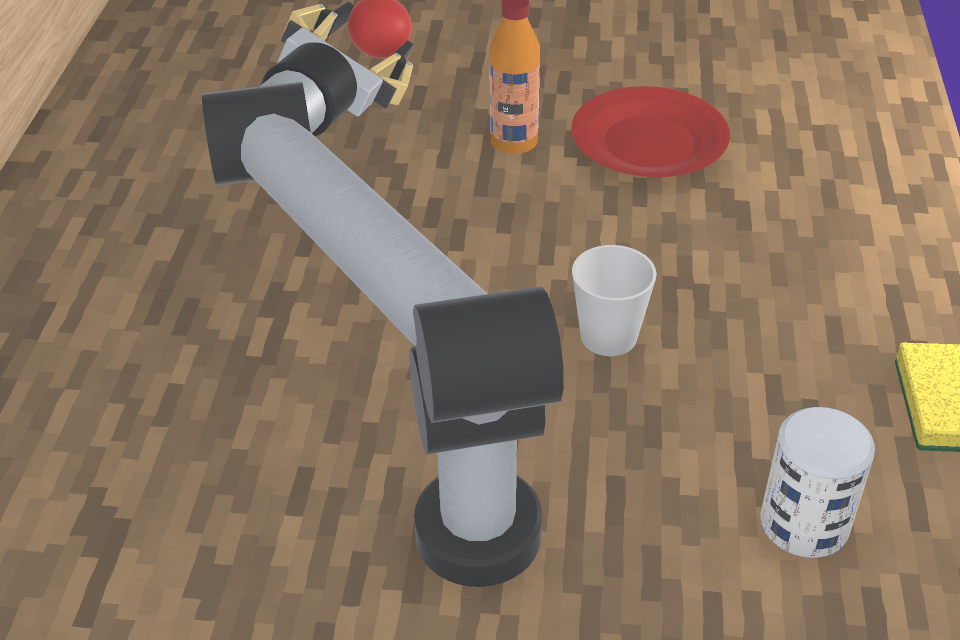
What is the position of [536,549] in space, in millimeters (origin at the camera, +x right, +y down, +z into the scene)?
(46, 188, 1028)

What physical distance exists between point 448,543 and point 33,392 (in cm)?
44.6

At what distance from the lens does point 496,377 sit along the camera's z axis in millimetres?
809

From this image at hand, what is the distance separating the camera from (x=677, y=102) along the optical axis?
1.497 metres

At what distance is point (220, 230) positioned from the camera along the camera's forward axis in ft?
4.440

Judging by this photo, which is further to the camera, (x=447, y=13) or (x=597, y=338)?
(x=447, y=13)

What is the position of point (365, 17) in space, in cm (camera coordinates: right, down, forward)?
(-11.6, -30.6, 126.8)

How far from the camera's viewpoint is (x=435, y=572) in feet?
3.351

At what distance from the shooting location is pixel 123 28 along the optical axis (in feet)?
5.460

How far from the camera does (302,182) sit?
0.987 m

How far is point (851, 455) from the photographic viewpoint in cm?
97.0

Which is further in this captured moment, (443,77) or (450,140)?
(443,77)

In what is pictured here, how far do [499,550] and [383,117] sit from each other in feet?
2.215

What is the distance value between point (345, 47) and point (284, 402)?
24.65 inches

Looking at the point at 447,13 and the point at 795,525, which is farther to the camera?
the point at 447,13

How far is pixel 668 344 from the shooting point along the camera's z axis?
1.218m

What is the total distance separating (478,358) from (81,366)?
21.79 inches
